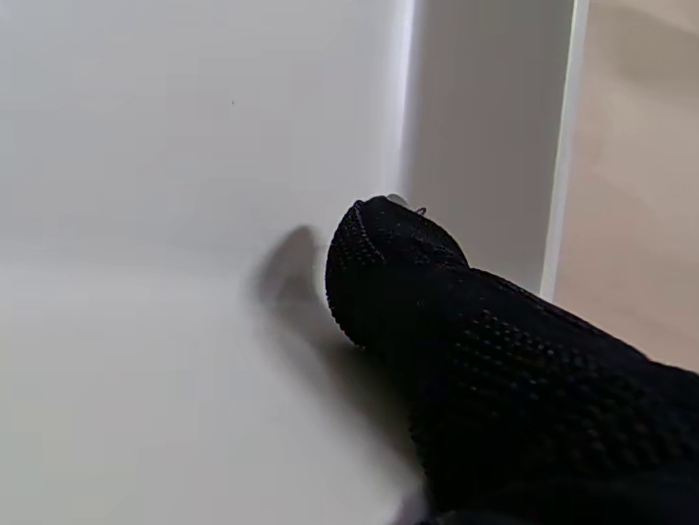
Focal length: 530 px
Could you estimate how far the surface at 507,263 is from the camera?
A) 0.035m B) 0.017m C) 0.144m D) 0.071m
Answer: C)
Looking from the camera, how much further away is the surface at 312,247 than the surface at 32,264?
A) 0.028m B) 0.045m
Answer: B)
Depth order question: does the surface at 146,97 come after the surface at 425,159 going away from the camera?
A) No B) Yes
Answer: A)
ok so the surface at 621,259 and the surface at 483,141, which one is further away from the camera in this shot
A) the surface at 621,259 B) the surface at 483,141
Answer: A)
